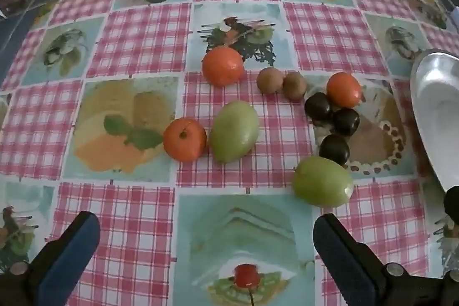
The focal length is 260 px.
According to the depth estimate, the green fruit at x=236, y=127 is 19.8 cm from the camera.
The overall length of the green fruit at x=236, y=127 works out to 5.2 cm.
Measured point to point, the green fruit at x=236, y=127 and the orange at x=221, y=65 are 6.5 cm apart.
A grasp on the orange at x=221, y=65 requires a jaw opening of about 3.9 cm.
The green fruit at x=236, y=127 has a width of 3.7 cm.
